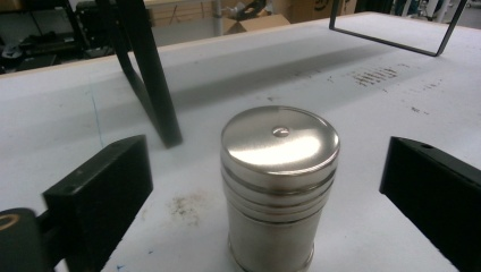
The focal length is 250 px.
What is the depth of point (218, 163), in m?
0.190
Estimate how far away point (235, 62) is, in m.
0.359
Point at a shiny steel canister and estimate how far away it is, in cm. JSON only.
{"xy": [279, 152], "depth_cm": 7.7}
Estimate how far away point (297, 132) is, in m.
0.086
